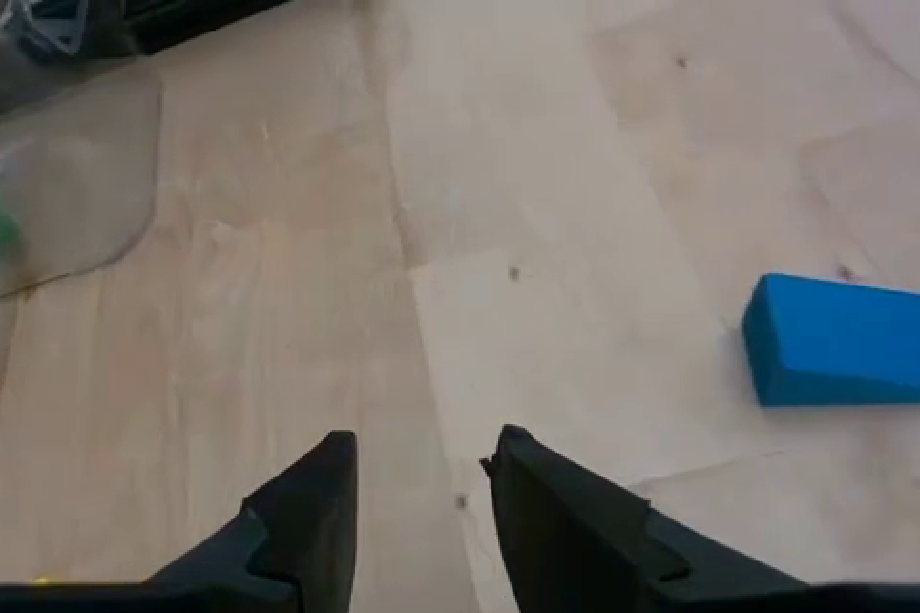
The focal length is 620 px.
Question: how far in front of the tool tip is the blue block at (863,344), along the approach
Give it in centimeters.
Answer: I'd say 5.6 centimeters.

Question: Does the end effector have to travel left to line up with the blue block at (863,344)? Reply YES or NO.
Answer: NO.

